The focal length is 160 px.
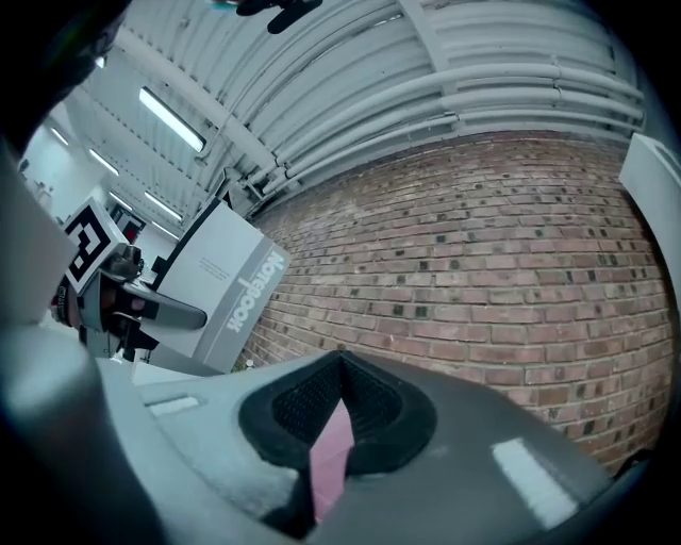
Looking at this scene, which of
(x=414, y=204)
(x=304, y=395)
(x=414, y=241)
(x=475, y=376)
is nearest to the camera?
(x=304, y=395)

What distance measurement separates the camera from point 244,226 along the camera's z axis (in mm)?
208

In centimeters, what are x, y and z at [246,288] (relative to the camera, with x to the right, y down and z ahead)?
(-12.7, 2.2, 20.0)

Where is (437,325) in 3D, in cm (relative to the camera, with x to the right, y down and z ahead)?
(30.9, 16.7, 45.3)

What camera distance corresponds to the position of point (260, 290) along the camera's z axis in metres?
0.21

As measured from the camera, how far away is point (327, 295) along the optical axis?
29.99 inches

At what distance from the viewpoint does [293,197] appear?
1.73m

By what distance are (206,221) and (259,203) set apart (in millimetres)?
2168

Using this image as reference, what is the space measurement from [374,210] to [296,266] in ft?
1.92

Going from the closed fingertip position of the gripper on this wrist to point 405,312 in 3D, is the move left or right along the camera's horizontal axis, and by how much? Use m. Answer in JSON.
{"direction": "right", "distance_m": 0.235}

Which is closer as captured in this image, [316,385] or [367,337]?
[316,385]

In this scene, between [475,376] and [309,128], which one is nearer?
[475,376]

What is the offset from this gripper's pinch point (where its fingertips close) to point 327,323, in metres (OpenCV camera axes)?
(-0.050, 0.169, 0.581)

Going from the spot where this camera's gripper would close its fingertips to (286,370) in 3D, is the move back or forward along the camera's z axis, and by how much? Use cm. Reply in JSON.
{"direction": "back", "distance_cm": 3.7}

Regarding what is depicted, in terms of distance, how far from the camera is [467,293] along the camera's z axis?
1.446 ft

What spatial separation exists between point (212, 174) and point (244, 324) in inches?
126.13

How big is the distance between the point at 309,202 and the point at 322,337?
1194 millimetres

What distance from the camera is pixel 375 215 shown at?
838 mm

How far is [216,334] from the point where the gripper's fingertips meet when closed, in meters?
0.17

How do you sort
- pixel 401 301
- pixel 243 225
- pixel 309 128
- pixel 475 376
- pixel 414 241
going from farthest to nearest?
pixel 309 128 > pixel 414 241 > pixel 401 301 > pixel 475 376 > pixel 243 225

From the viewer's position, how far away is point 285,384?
57mm

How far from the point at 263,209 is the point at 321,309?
85.91 inches

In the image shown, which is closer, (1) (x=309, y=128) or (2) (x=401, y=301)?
(2) (x=401, y=301)

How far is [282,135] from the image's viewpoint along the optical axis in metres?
1.40

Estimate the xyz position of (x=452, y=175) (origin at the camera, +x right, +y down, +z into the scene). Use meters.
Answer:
(0.593, -0.514, 0.672)

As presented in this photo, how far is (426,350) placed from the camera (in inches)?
17.17

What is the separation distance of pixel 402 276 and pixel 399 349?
0.27m
